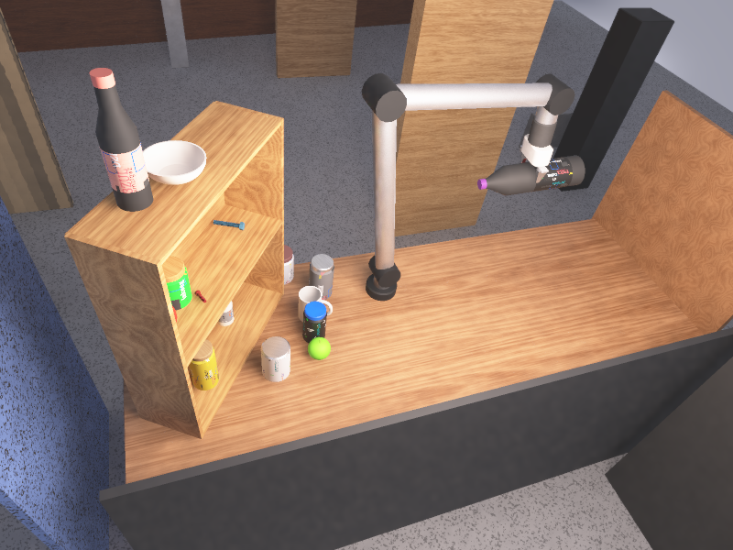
What distance separates the jar at (314, 321) from the bottle at (527, 176)? I need it in meters. -> 0.73
Could you estimate how far the bottle at (527, 176) is from the camera? I need it in meters. -> 1.46
Compute the depth of the jar at (314, 321) in camera coordinates. I need it in meters. -> 1.37
